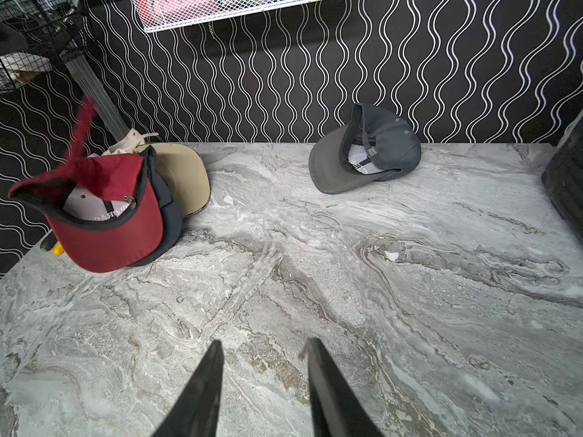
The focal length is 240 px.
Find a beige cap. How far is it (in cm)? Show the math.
Position in the image: (180, 164)
Opposite edges: (160, 143), (205, 205)
Span in the image = sqrt((205 - 160)^2 + (205 - 143)^2) = 77 px
Real span: about 17.1 cm
Distance from the camera = focal length * real span / span in the image = 240 * 17.1 / 77 = 53.3 cm
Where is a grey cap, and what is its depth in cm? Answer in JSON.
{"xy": [376, 128], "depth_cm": 55.3}
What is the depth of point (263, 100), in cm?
65.4
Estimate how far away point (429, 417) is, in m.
0.276
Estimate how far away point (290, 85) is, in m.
0.604
